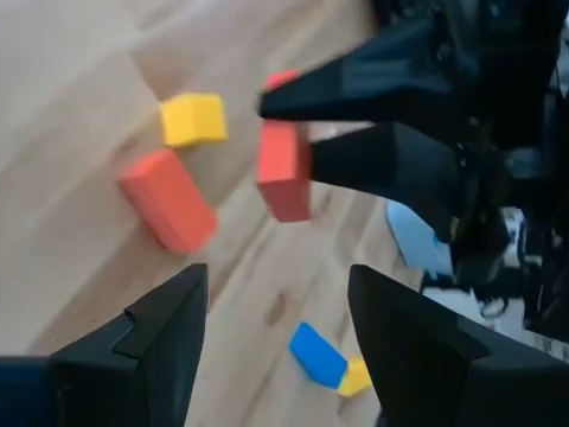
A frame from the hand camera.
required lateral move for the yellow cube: left
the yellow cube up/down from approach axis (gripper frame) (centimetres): 3.0 up
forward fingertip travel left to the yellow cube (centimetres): 15.8
